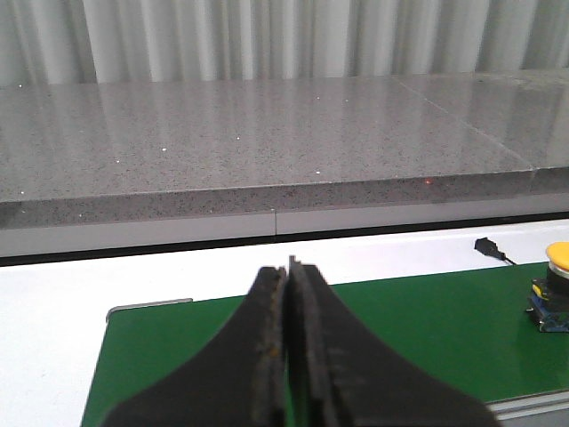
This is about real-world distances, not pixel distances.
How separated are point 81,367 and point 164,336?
120mm

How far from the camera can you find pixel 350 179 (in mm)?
603

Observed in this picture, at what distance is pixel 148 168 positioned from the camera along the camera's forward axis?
63.2cm

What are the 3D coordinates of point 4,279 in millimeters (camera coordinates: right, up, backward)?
(-358, -110, -561)

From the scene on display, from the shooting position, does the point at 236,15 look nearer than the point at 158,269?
No

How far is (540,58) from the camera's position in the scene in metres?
1.202

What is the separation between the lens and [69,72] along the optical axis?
1069 millimetres

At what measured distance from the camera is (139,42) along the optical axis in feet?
3.440

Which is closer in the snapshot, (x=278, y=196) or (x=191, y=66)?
(x=278, y=196)

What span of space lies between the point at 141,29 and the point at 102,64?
0.127 metres

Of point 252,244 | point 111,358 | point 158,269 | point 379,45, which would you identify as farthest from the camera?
point 379,45

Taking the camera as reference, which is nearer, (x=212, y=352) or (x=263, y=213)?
(x=212, y=352)

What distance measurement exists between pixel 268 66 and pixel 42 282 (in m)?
0.754

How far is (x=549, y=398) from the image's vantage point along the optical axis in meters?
0.333

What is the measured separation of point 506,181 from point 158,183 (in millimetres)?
492

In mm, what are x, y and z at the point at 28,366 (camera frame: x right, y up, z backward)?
(-256, -173, -438)

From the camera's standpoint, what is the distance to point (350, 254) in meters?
0.607

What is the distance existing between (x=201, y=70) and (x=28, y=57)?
402 millimetres

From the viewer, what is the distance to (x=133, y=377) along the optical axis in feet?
1.146

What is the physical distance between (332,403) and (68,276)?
0.583 metres

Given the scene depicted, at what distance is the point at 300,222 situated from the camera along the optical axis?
63.0 centimetres

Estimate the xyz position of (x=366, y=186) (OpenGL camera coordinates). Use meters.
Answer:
(0.113, 0.010, -0.603)

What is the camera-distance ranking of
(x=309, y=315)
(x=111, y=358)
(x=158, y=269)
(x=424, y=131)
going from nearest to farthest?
(x=309, y=315) < (x=111, y=358) < (x=158, y=269) < (x=424, y=131)
